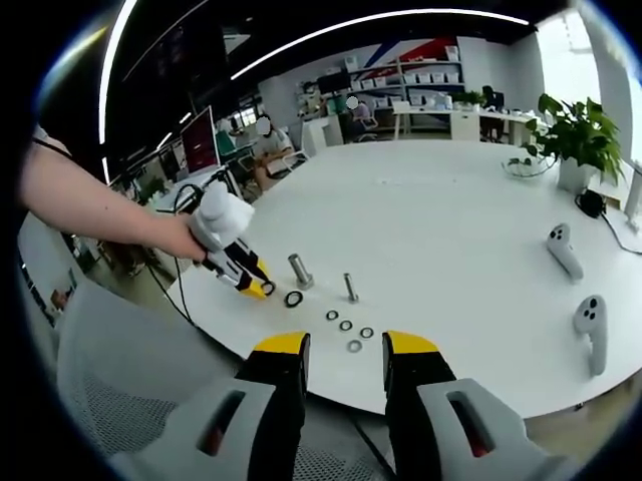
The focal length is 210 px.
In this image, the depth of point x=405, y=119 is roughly 3809 millimeters.
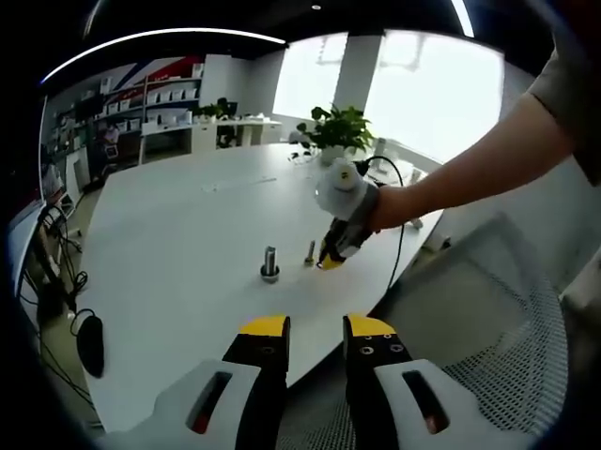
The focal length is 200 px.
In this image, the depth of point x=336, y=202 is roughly 262 millimeters.
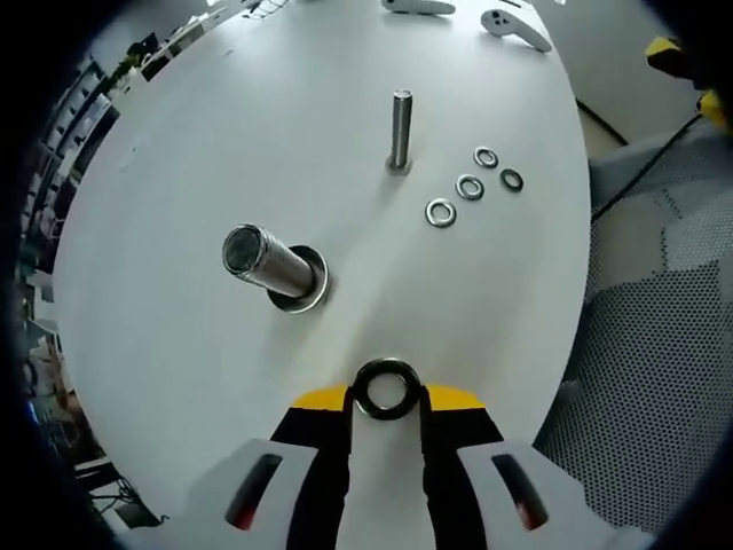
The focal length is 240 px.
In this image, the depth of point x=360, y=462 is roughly 117 millimeters.
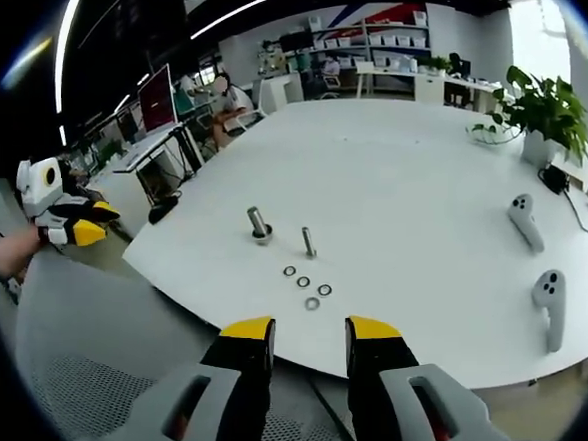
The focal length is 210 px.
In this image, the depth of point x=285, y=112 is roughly 1033 millimeters.
